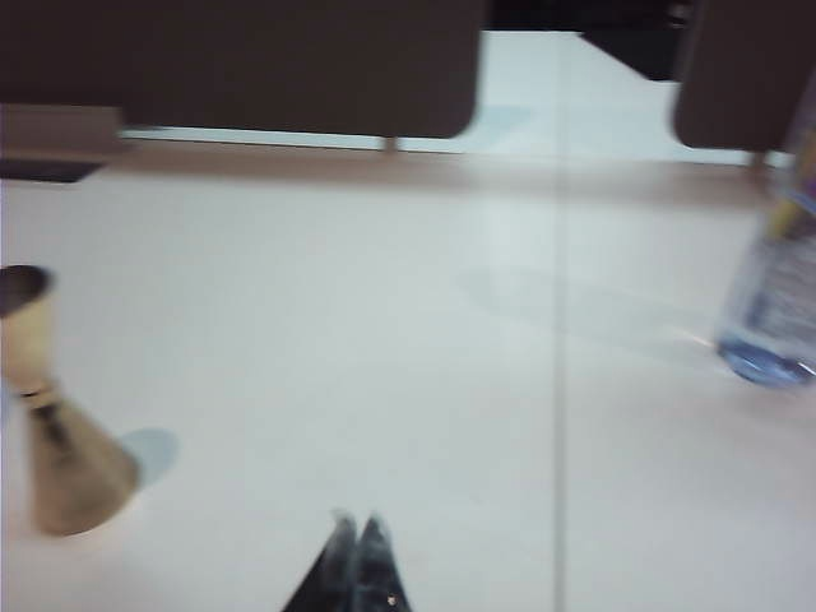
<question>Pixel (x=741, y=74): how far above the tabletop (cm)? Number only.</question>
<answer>10.7</answer>
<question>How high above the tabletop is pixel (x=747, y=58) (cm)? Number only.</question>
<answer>12.1</answer>
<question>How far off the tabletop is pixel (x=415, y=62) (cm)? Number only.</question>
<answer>10.6</answer>
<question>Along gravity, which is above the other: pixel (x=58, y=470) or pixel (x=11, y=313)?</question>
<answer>pixel (x=11, y=313)</answer>
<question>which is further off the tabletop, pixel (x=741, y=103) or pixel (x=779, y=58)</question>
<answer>pixel (x=779, y=58)</answer>
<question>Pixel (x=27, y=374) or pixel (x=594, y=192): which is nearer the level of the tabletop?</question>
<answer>pixel (x=594, y=192)</answer>
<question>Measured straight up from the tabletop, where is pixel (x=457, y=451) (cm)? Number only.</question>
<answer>0.0</answer>
